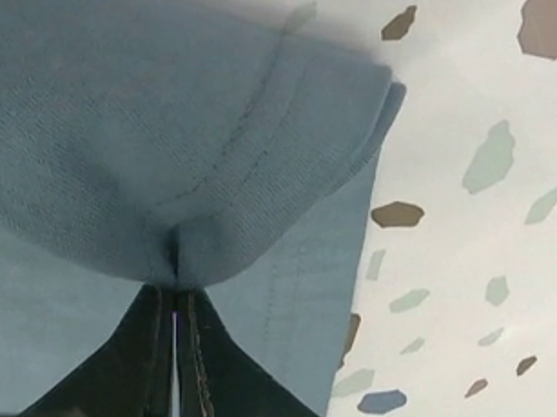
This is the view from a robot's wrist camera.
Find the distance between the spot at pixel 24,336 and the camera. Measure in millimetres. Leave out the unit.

184

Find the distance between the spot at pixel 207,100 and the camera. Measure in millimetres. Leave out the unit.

150

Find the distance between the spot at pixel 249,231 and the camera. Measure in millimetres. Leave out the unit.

166

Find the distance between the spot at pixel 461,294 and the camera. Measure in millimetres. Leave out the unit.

210

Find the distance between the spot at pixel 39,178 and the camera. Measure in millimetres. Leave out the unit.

148

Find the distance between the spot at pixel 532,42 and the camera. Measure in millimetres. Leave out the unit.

166

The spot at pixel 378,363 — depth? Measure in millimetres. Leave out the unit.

221

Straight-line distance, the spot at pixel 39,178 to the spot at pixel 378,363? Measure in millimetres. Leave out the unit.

121

